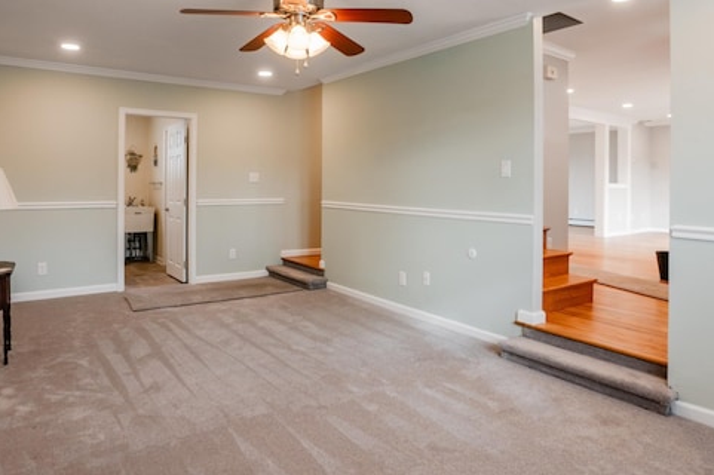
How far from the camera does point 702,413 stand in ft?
8.97

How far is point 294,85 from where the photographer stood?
6038 millimetres

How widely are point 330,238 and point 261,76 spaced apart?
81.9 inches

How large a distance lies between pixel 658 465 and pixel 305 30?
2.81m

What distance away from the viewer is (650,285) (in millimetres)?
5215

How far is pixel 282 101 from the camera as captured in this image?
6399mm

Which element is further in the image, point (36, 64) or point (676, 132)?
point (36, 64)

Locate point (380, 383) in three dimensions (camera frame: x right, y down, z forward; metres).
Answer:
(0.14, 0.91, 3.08)

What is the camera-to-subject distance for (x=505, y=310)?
12.6 ft

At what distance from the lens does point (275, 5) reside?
8.68ft

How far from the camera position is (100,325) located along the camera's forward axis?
408 cm

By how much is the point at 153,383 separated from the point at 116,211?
3022mm

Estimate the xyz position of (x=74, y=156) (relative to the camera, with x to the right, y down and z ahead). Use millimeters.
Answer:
(-3095, -887, 4989)

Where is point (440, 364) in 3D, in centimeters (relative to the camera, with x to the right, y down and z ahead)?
(57, 88, 344)

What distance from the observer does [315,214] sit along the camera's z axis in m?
6.85

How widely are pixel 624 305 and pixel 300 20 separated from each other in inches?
144

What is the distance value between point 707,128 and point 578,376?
161cm

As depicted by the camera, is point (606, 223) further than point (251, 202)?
Yes

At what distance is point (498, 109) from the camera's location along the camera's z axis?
3776 millimetres

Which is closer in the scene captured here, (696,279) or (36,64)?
(696,279)

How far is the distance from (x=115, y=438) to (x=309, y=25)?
8.04ft

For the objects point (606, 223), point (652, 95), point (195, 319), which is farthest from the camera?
point (606, 223)

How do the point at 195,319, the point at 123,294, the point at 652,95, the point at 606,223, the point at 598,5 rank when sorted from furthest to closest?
the point at 606,223 > the point at 652,95 > the point at 123,294 > the point at 195,319 > the point at 598,5
